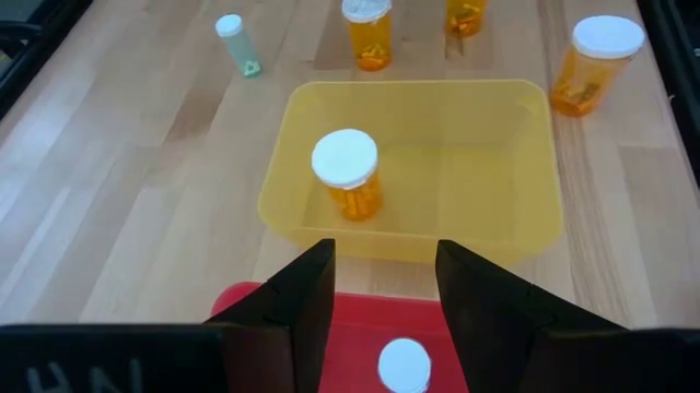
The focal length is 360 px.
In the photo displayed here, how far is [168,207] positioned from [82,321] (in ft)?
0.372

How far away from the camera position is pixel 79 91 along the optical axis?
437 mm

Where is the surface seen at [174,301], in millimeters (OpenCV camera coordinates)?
(-144, 82, 284)

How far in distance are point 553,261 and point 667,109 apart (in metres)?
0.180

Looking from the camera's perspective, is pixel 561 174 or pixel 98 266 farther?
pixel 98 266

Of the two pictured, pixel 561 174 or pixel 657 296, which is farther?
pixel 561 174

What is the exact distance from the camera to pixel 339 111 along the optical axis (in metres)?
0.297

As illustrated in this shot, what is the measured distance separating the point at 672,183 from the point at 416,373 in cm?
25.3

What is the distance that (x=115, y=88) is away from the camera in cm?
42.8

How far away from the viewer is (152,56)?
1.471ft

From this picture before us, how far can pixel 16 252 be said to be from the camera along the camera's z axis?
0.332 m

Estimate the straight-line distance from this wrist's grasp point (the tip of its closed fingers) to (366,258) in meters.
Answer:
0.169

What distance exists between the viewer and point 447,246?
99 millimetres

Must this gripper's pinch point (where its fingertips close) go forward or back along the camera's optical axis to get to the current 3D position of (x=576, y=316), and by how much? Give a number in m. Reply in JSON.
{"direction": "back", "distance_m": 0.048}

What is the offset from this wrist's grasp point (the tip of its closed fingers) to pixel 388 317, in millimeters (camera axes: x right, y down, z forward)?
(13, 55, 115)

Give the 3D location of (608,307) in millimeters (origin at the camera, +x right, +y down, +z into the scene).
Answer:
(171, 71, 234)

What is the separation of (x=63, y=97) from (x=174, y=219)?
0.270m

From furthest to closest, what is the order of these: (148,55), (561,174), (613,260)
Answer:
1. (148,55)
2. (561,174)
3. (613,260)

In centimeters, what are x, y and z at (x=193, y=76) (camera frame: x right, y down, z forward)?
(-19.0, -14.7, 41.7)

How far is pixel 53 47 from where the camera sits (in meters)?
0.484

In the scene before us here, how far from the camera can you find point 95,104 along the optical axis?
1.376 ft

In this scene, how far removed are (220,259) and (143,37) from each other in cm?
36.4

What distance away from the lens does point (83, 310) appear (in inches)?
11.52

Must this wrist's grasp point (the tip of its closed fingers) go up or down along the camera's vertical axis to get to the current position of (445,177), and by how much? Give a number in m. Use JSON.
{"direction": "up", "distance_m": 0.039}

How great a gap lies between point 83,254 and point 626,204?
458 millimetres

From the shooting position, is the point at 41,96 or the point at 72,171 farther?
the point at 41,96

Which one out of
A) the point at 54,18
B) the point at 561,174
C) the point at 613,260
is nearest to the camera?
the point at 613,260
